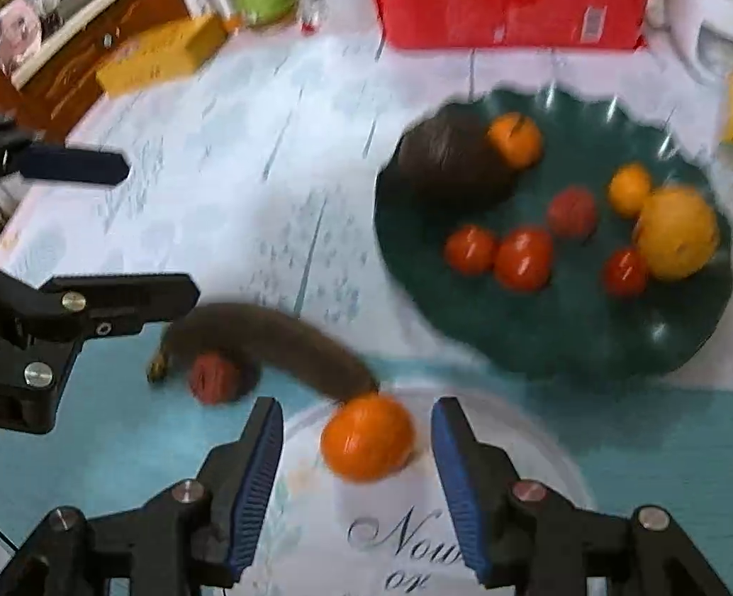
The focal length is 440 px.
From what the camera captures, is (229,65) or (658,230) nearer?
(658,230)

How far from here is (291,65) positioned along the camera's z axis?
1.407 ft

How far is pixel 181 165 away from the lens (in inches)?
14.66

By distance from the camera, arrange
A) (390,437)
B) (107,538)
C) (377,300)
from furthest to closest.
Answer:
(377,300) > (390,437) > (107,538)

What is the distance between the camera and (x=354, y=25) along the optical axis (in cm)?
44.5

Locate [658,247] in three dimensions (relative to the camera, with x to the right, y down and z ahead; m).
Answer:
(0.163, -0.028, 0.200)

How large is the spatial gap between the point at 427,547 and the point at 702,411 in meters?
0.169

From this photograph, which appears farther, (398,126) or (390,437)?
(398,126)

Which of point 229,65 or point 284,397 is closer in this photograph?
point 284,397

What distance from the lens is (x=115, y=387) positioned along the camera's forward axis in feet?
0.869

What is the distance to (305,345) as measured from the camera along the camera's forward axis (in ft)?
0.723

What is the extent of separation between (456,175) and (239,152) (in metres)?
0.214

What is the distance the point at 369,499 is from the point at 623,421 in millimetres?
140

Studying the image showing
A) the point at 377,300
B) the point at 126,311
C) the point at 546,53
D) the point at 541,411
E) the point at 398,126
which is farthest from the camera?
the point at 546,53

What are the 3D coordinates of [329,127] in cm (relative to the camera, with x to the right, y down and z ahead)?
(-3.2, -14.7, 35.3)

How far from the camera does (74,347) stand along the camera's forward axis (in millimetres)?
101

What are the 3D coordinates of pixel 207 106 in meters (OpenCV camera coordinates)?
(-0.174, -0.211, 0.420)

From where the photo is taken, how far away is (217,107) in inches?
16.31

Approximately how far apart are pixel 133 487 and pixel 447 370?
0.679ft

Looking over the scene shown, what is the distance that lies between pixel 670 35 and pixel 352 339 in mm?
522

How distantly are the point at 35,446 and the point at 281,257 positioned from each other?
252mm

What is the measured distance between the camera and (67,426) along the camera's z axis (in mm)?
257

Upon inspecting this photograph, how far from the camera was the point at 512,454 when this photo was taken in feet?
0.658
